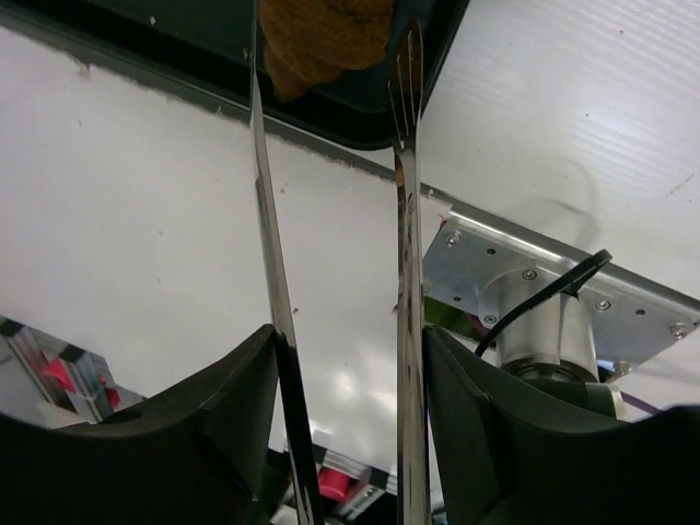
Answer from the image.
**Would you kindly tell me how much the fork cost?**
Sorry, the photo can't show that.

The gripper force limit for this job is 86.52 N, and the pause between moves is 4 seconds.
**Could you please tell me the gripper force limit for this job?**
The gripper force limit for this job is 86.52 N.

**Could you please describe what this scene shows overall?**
Two dark gripper fingers are holding long, shiny metal utensils, one of them a fork, over a white surface. The utensils reach toward a dark tray with a brown, rough-textured item on it. A metal bracket with a cylindrical part and a black cable is at the right, and some red parts show near the bottom.

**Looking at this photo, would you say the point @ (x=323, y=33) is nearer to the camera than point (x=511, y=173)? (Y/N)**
Y.

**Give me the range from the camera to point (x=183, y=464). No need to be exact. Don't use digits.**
Sixty-four millimetres.

